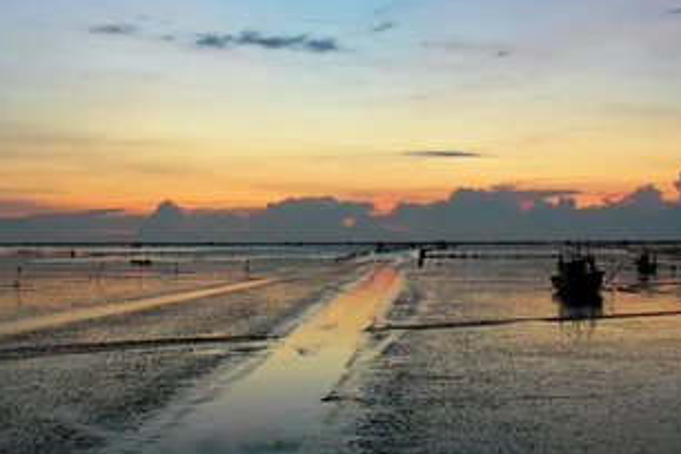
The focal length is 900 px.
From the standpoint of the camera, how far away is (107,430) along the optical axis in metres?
19.7

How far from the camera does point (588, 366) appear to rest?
87.1 ft

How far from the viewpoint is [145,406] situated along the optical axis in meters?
22.4

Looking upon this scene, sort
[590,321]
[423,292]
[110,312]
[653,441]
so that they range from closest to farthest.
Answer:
[653,441], [590,321], [110,312], [423,292]

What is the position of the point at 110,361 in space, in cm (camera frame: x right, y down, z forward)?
(-725, 426, 3000)

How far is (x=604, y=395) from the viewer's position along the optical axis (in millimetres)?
21733

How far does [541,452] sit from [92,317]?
34.0 m

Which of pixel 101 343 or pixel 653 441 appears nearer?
pixel 653 441

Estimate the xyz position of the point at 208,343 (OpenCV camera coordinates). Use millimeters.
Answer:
(-4889, 4363, 34945)

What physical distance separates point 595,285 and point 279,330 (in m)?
21.2

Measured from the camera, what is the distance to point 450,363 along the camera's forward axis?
28091mm

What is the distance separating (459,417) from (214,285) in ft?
180

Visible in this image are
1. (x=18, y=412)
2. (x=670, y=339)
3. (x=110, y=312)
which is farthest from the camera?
(x=110, y=312)

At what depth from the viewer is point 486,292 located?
61902 mm

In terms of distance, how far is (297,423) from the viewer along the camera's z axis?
2017 centimetres

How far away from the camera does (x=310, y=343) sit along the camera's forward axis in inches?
1388

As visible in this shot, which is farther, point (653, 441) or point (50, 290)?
point (50, 290)

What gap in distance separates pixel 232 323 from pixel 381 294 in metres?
21.8

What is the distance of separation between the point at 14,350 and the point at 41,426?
45.2ft

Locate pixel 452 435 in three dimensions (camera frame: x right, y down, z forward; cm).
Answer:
(227, 415, 1814)

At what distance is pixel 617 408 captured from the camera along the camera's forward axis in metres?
20.0

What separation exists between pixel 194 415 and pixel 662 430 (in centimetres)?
1037

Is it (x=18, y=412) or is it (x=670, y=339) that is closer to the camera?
(x=18, y=412)
